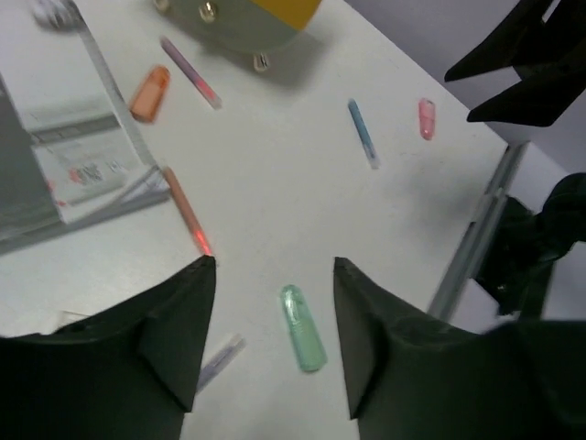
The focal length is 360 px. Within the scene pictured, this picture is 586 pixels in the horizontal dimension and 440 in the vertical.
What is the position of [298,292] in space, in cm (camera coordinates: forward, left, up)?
(37.9, -1.4, -7.3)

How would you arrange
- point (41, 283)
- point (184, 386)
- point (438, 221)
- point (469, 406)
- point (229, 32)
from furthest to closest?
point (438, 221) → point (229, 32) → point (41, 283) → point (184, 386) → point (469, 406)

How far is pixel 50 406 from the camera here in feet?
0.175

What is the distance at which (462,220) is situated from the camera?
0.530 meters

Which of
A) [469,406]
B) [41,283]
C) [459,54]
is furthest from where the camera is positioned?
[459,54]

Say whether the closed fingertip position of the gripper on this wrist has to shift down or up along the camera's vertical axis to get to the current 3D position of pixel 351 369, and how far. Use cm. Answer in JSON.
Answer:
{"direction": "down", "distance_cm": 2.7}

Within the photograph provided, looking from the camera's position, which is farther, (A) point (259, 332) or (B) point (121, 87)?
(B) point (121, 87)

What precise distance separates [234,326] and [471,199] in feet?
1.392

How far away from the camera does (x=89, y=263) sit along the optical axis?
1.048 feet

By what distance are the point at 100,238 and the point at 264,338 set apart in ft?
0.593

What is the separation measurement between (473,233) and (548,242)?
0.300 feet

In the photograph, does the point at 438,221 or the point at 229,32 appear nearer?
the point at 229,32

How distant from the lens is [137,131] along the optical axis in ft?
1.240

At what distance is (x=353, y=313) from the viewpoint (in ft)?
0.338

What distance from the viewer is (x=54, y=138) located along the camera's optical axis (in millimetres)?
345

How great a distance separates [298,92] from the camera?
1.705ft

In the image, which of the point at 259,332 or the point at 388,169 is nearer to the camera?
the point at 259,332

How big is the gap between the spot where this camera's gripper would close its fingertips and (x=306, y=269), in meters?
0.252

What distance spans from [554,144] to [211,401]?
0.747 m

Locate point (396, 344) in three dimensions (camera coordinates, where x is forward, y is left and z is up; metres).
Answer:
(0.063, -0.019, -0.021)

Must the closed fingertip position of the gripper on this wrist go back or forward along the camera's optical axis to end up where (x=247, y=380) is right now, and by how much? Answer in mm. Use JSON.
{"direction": "forward", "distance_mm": 177}

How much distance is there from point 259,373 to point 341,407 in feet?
0.290

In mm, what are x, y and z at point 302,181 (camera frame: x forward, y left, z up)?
(450, -21, 52)

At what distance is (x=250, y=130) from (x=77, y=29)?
21.6cm

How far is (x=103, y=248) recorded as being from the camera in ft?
1.082

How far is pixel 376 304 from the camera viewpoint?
0.092 m

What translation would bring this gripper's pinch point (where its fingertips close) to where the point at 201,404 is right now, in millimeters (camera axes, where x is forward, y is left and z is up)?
(155, 66, -137)
